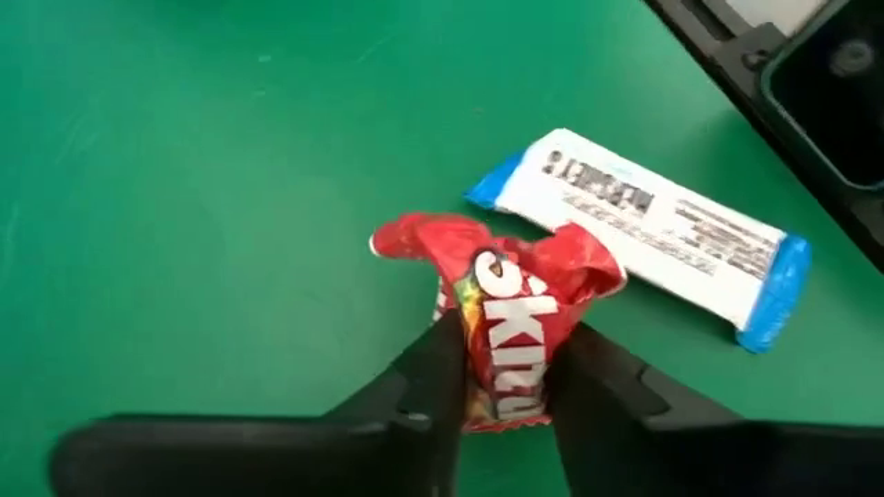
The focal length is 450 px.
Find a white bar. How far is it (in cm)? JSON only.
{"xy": [649, 227], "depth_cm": 11.8}
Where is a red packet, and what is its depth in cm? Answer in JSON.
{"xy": [504, 307], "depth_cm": 8.0}
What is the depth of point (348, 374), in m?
0.124
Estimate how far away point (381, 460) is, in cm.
4.2
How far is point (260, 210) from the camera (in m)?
0.140
